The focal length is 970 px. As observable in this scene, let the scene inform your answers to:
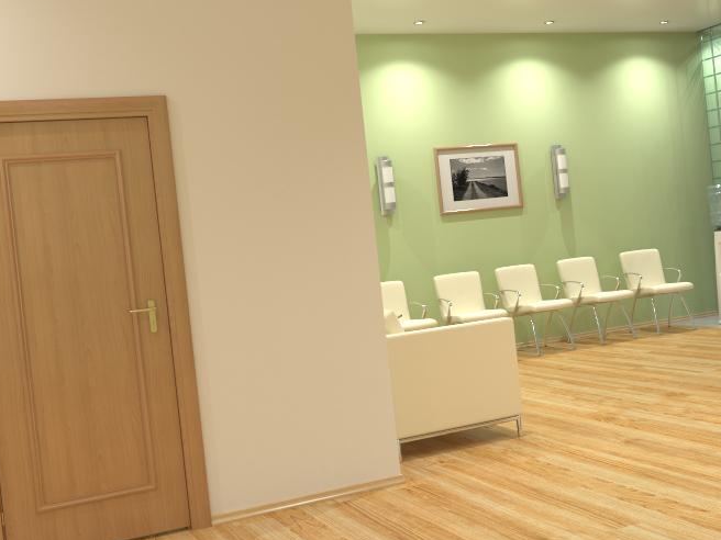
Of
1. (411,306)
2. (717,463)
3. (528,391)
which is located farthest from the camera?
(411,306)

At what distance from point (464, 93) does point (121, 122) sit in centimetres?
591

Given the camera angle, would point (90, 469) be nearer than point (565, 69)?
Yes

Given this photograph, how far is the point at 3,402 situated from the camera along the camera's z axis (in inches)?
177

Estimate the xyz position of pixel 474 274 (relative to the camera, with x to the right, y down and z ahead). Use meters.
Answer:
(1.15, 0.05, 9.83)

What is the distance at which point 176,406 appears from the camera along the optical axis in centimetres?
480

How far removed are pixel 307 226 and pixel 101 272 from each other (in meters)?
1.05

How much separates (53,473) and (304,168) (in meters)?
1.91

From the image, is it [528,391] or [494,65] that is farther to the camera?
[494,65]

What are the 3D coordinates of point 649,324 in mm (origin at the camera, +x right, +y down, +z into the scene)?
(3269, 617, 10927)

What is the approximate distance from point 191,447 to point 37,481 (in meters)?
0.71

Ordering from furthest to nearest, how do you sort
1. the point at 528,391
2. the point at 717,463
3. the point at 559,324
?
the point at 559,324
the point at 528,391
the point at 717,463

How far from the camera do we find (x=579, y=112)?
34.8 ft

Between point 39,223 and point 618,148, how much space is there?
7.71m

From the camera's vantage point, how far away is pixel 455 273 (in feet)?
32.2

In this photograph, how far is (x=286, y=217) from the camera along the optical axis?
5.01 m

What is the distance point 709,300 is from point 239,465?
794 cm

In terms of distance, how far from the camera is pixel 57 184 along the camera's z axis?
181 inches

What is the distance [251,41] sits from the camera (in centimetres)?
495

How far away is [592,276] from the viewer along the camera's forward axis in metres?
10.4

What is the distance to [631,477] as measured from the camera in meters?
4.83

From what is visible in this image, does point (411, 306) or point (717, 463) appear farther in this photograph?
point (411, 306)

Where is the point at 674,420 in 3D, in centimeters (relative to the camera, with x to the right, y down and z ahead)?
(195, 94, 599)
